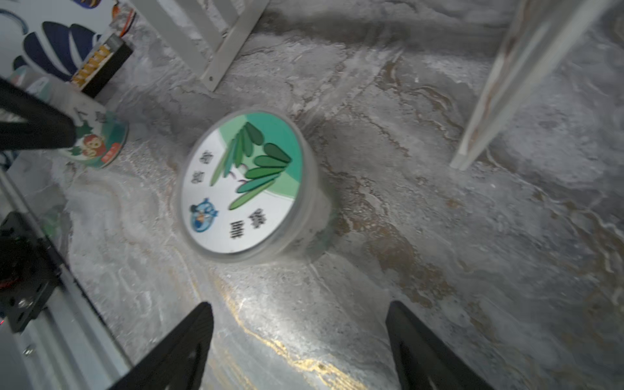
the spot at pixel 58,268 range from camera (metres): 0.27
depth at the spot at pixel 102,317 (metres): 0.23
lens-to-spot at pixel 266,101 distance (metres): 0.25
